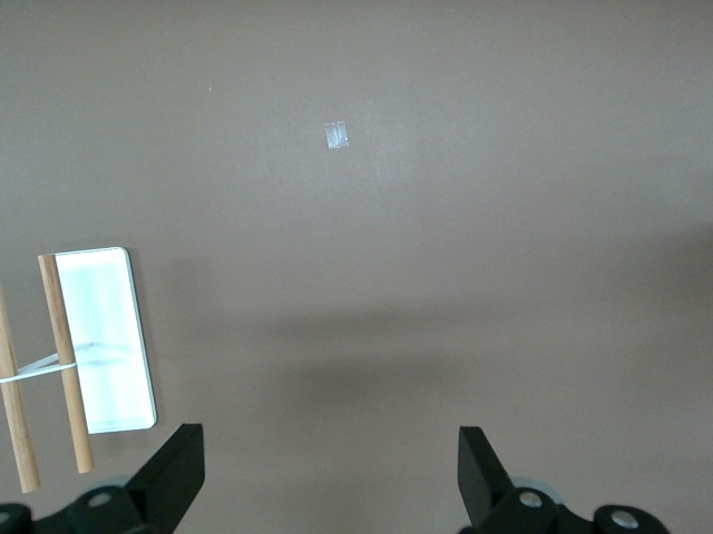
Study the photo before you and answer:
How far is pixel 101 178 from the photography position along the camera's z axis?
0.534 m

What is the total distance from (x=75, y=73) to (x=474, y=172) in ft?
1.635

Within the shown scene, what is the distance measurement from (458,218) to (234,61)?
1.080ft

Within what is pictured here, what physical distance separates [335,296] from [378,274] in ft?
0.198

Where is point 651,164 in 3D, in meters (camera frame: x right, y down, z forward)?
(0.352, -0.130, 0.517)

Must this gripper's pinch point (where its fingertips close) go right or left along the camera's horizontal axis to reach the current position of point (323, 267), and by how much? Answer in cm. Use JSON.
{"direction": "left", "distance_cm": 3.5}

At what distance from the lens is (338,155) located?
524mm

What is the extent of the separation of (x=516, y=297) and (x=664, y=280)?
18.6 centimetres

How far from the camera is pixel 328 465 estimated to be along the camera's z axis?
576mm

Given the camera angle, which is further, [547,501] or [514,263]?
[514,263]

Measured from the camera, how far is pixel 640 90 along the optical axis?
0.507m

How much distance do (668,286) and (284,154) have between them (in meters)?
0.505

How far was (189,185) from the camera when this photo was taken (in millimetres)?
533

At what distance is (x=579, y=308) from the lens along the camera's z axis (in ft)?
1.777

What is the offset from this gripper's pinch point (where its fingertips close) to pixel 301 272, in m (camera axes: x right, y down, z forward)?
(-0.063, -0.062, 0.379)

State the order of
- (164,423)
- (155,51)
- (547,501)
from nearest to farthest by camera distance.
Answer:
1. (547,501)
2. (155,51)
3. (164,423)

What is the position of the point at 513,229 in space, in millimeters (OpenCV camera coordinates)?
(188, -52, 531)

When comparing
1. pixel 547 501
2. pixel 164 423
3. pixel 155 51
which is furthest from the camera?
pixel 164 423

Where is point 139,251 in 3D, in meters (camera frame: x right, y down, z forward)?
(-0.279, -0.025, 0.545)

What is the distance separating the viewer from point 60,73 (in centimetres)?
51.9

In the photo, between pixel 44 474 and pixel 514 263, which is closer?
pixel 514 263

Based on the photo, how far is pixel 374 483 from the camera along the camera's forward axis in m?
0.578

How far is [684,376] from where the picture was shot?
550mm

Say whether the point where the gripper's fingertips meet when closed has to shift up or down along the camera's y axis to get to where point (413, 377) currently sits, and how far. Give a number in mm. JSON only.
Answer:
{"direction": "down", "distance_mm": 75}

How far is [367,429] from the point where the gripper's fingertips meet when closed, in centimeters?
43.0

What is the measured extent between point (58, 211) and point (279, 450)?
1.371 feet

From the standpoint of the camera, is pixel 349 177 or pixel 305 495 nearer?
pixel 349 177
